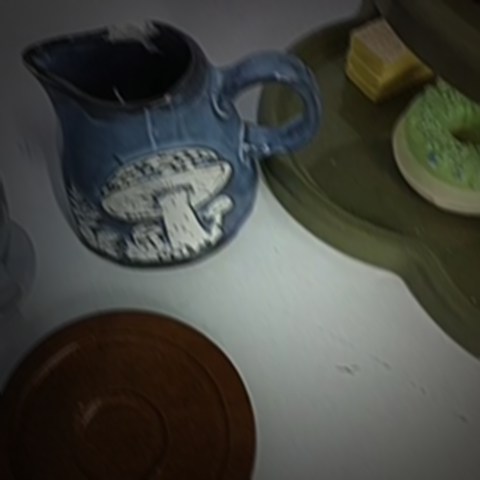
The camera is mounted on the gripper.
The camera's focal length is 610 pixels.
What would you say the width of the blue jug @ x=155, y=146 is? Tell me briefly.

Probably around 11 cm.

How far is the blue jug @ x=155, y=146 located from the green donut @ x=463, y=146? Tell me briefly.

~14 cm

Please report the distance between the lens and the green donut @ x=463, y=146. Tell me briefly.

Depth: 26 cm.

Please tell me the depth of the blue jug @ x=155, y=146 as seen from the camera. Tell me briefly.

22 cm.

